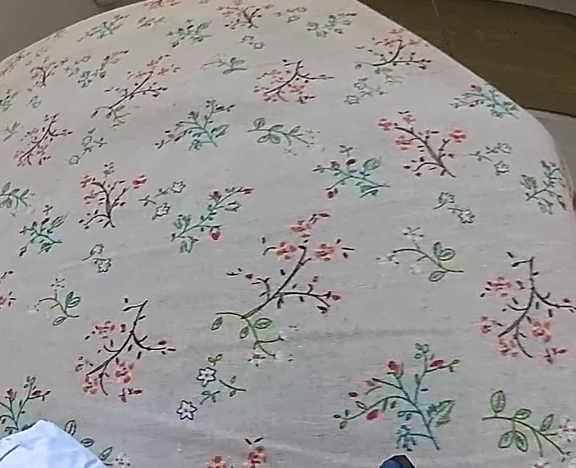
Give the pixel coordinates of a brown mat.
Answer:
(538, 39)

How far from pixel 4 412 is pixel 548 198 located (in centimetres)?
32.6

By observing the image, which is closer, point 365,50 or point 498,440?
point 498,440

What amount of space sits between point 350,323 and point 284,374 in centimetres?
3.8

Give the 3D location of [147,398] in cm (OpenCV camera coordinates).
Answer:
(-6.4, 7.6, 20.0)

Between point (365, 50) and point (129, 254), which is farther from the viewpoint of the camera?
point (365, 50)

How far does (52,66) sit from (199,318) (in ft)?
1.106

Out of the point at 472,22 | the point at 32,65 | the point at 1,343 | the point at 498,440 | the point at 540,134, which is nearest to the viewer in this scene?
the point at 498,440

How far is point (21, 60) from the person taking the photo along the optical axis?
0.453m

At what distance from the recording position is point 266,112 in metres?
0.306

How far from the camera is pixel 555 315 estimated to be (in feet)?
0.636

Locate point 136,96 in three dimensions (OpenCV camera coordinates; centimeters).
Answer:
(-11.1, -11.1, 34.0)

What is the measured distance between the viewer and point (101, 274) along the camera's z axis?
0.249 meters

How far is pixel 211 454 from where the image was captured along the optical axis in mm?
181

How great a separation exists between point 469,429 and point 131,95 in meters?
0.320

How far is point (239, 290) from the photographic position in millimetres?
228

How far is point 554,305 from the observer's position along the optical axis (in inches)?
7.76

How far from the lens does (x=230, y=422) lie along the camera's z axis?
0.618ft
